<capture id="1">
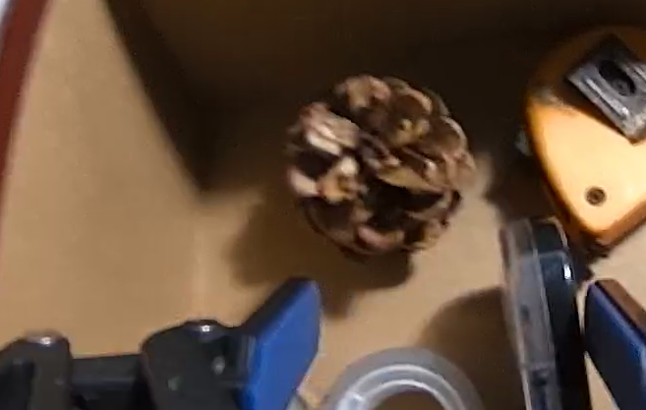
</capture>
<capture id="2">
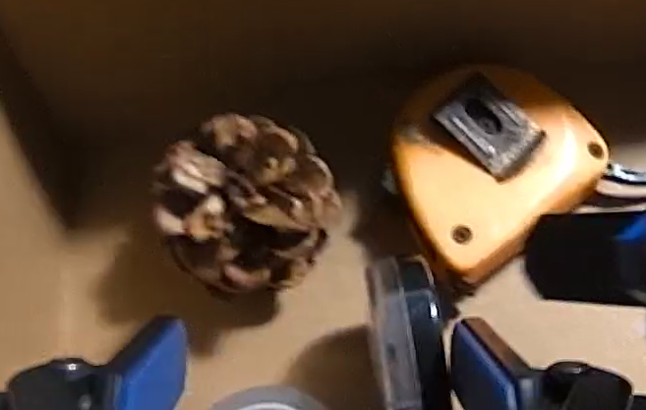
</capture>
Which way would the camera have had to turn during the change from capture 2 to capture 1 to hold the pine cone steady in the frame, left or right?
Right.

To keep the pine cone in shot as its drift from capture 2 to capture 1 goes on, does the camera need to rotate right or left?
Right.

